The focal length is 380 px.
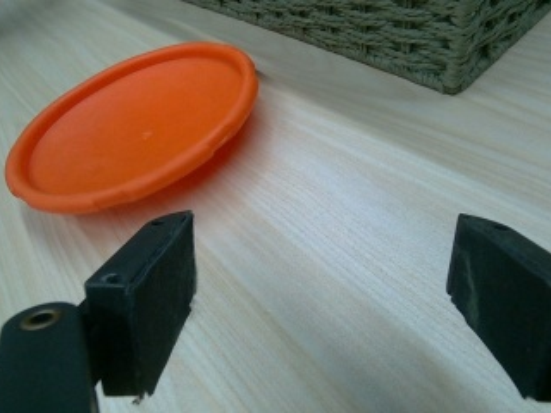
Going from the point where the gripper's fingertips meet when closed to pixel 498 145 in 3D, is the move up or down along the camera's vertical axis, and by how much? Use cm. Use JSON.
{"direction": "up", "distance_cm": 3.4}

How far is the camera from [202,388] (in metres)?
0.136

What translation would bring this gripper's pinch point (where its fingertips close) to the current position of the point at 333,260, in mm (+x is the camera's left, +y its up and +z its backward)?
(-12, -16, -40)

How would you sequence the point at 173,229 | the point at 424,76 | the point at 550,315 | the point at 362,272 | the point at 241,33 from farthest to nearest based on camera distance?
1. the point at 241,33
2. the point at 424,76
3. the point at 362,272
4. the point at 173,229
5. the point at 550,315

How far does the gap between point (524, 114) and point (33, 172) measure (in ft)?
0.854

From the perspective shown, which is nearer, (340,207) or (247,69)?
(340,207)

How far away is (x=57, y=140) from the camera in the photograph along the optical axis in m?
0.238

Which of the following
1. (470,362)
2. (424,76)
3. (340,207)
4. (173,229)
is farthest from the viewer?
(424,76)

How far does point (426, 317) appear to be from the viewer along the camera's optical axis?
0.426ft

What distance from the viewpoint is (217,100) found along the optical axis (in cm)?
22.7

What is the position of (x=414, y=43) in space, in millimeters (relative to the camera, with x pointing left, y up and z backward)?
(-71, 84, -189)

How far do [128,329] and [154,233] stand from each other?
0.083ft

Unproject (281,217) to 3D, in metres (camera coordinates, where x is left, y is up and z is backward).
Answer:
(-0.003, -0.005, -0.172)

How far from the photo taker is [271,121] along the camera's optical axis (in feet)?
0.706

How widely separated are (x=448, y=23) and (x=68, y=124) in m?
0.231

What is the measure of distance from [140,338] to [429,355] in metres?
0.097

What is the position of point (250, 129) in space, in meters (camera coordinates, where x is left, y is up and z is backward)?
(0.014, 0.044, -0.216)

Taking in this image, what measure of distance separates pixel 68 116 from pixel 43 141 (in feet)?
0.087

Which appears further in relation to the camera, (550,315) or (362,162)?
(362,162)

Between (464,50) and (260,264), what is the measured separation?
0.450 feet

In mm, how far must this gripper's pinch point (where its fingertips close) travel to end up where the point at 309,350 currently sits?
50

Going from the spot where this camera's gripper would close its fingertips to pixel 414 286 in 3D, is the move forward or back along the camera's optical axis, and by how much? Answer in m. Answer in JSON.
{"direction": "forward", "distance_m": 0.025}

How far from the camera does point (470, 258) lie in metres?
0.086

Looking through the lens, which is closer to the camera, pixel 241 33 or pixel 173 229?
pixel 173 229

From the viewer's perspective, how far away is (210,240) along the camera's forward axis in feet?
0.575

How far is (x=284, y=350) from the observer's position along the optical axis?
0.446 ft

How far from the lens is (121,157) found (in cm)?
22.0
